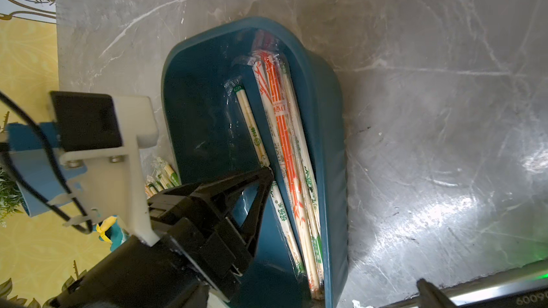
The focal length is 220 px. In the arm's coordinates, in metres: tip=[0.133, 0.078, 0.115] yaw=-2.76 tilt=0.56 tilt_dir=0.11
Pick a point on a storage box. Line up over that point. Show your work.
Storage box: at (198, 115)
Spot straight below the gripper: (374, 193)
Error right in the picture ≈ -0.161 m
Error up in the picture ≈ 0.057 m
Picture right, in the arm's axes = (cos(yaw), sin(yaw)) = (cos(-2.76), sin(-2.76)) = (-0.928, -0.372)
Picture up, in the arm's axes = (-sin(yaw), cos(yaw)) = (0.372, -0.928)
Move = error right × picture right + error up × picture up = -0.161 × (-0.928, -0.372) + 0.057 × (0.372, -0.928) = (0.171, 0.007) m
Goal = tip + move = (0.133, 0.078) + (0.171, 0.007) = (0.304, 0.085) m
Length of the move = √(0.171² + 0.007²) = 0.171 m
Already lined up (within 0.02 m)? 0.171 ≥ 0.02, so no
